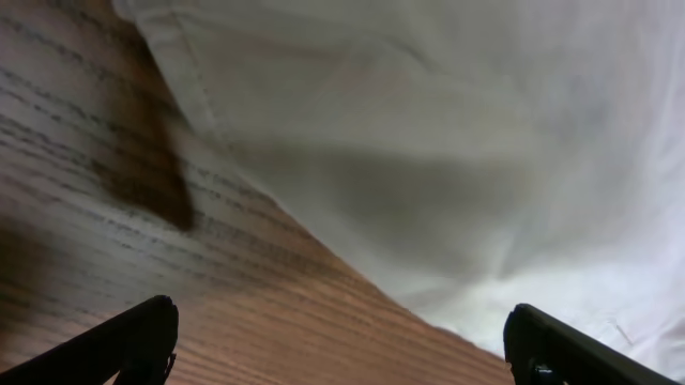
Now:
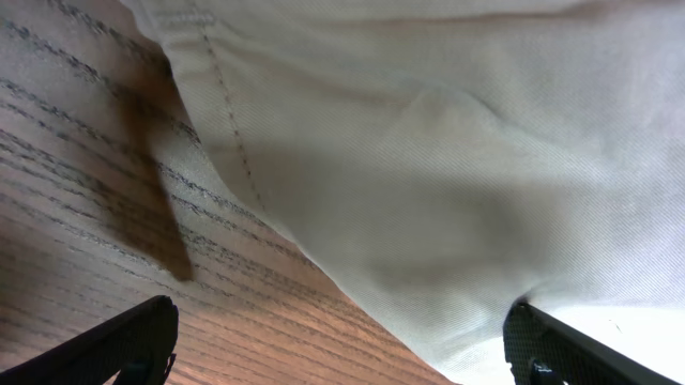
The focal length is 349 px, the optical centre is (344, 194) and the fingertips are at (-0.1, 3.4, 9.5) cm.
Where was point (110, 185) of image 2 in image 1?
[102, 162]
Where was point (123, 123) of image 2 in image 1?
[109, 102]
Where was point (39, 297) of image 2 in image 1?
[44, 276]
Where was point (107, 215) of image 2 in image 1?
[101, 191]
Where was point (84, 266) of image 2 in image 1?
[84, 243]
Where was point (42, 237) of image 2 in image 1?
[43, 216]
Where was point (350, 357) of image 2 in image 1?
[341, 323]
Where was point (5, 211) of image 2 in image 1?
[9, 192]
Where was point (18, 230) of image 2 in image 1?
[21, 210]
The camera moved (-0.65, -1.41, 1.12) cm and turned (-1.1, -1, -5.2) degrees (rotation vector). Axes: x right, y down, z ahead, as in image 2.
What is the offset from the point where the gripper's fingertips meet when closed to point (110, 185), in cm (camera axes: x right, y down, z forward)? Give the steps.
Same point in image 1: (102, 162)
Lens distortion: small
With the camera's turn undone = (102, 162) rotated by (1.1, 1, 5.2) degrees = (114, 134)
Parallax in y = 134 - 185 = -51 px
Pixels from centre = 134 - 194 = -60 px
Depth = (focal length * move down - pixels from centre * move ahead) / parallax = (349 * (-1.41) - (-60) * 1.12) / (-51) = (-492.09 - (-67.2)) / (-51) = -424.89 / (-51) = 8.3 cm
Right of the camera = (x - centre x) * depth / focal length = (110 - 344) * 8.3 / 349 = -5.6 cm
Down from the camera = (y - centre y) * depth / focal length = (185 - 194) * 8.3 / 349 = -0.2 cm
Offset = (right, down, depth) - fingertips = (-5.6, -0.2, 8.3) - (-0.1, 3.4, 9.5) = (-5.5, -3.6, -1.2) cm
Is that point where the fingertips would close? no
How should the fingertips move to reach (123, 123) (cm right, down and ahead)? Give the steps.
Same point in image 1: (109, 102)
Lens distortion: small
With the camera's turn undone = (109, 102) rotated by (1.1, 1, 5.2) degrees = (126, 75)
Parallax in y = 75 - 123 = -48 px
Pixels from centre = 75 - 194 = -119 px
Depth = (focal length * move down - pixels from centre * move ahead) / parallax = (349 * (-1.41) - (-119) * 1.12) / (-48) = (-492.09 - (-133.28)) / (-48) = -358.81 / (-48) = 7.5 cm
Right of the camera = (x - centre x) * depth / focal length = (123 - 344) * 7.5 / 349 = -4.7 cm
Down from the camera = (y - centre y) * depth / focal length = (123 - 194) * 7.5 / 349 = -1.5 cm
Offset = (right, down, depth) - fingertips = (-4.7, -1.5, 7.5) - (-0.1, 3.4, 9.5) = (-4.6, -4.9, -2.0) cm
Is that point where the fingertips would close? no
